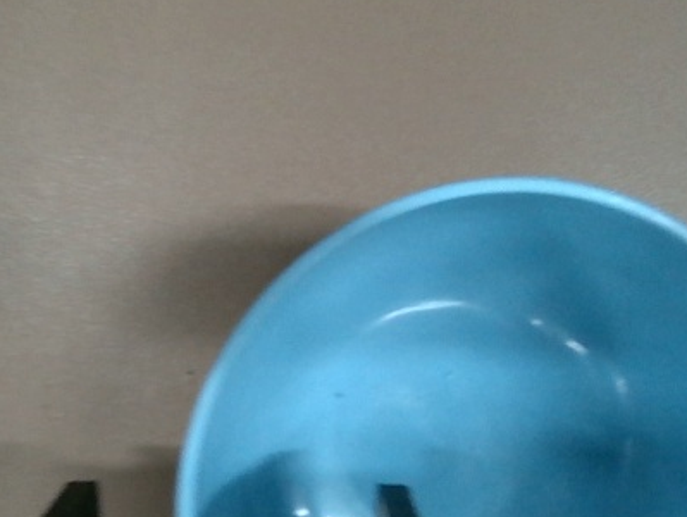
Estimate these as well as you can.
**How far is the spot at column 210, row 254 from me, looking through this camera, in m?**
~0.179 meters

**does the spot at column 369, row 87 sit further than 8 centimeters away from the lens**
Yes

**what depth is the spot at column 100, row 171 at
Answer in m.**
~0.175 meters

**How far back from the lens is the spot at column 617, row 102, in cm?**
~19.7 centimeters

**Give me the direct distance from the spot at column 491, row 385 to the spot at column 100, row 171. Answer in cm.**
~12.0 centimeters

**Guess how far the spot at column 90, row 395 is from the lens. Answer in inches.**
~6.9 inches

